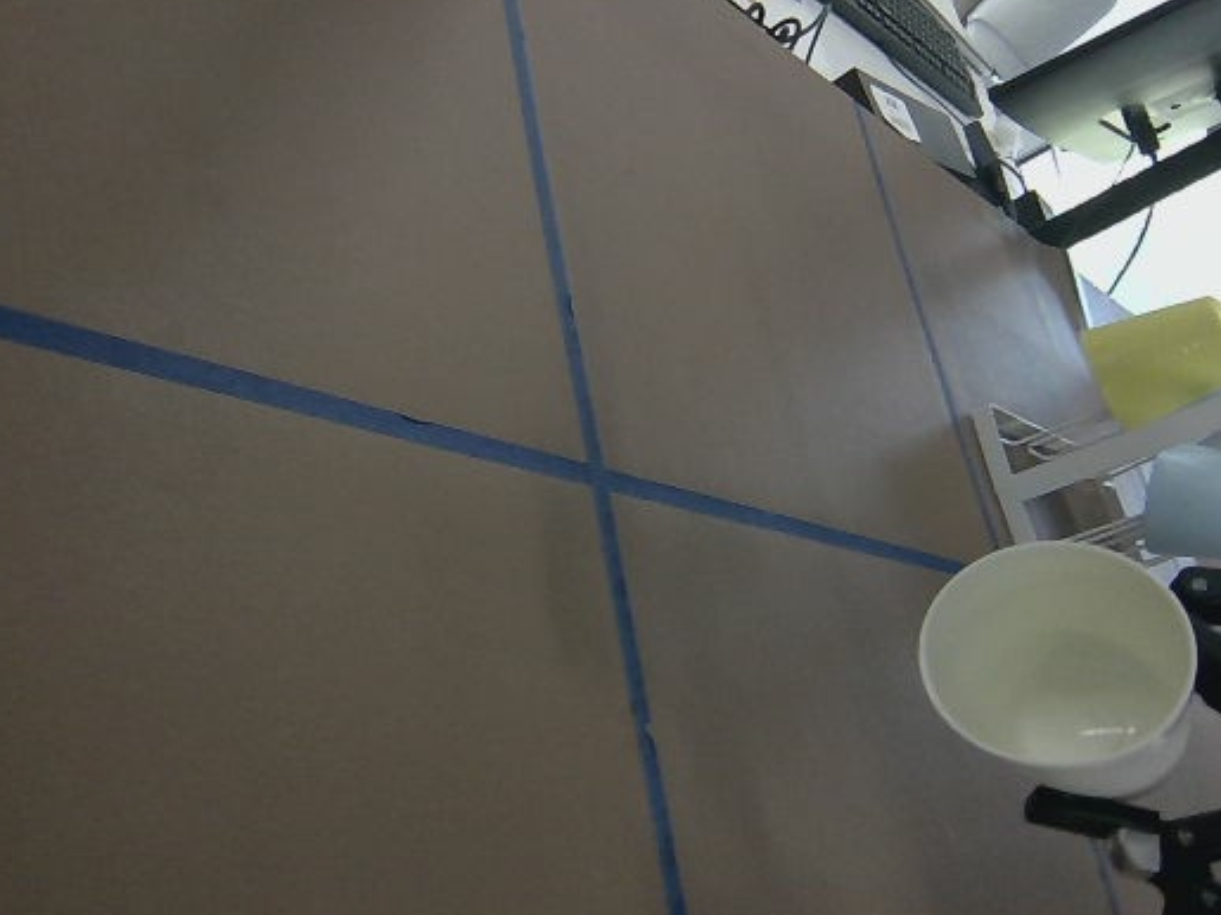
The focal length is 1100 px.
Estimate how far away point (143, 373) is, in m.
0.321
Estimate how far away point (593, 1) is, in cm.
61.8
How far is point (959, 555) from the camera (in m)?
0.674
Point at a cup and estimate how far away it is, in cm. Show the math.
Location: (1056, 650)
Edges: (1040, 778), (1073, 543)
Size in pixels = sqrt((1073 - 1040)^2 + (778 - 543)^2) = 237 px
Real size: about 8.2 cm
Depth = focal length * real size / size in pixels = 1100 * 8.2 / 237 = 38.1 cm
